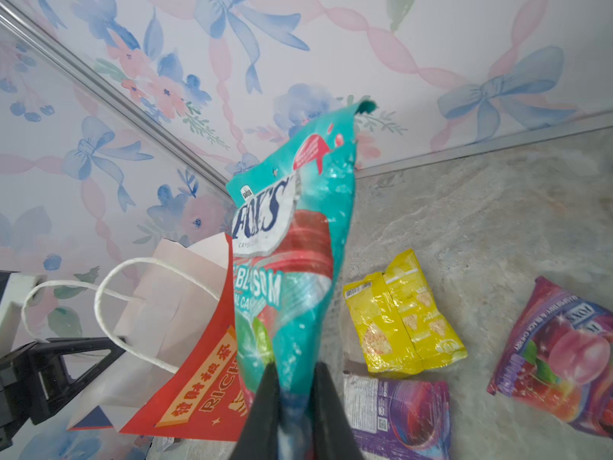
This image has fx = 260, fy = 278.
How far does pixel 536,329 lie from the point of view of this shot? Pixel 536,329 sits about 273 mm away.
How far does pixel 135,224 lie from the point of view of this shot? Pixel 135,224 sits about 635 mm away.
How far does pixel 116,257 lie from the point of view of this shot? Pixel 116,257 sits about 597 mm away.
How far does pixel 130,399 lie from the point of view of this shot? Pixel 130,399 sits about 301 mm away.
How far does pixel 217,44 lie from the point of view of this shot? Pixel 217,44 sits about 441 mm away.
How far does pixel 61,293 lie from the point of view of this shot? Pixel 61,293 sits about 514 mm away.
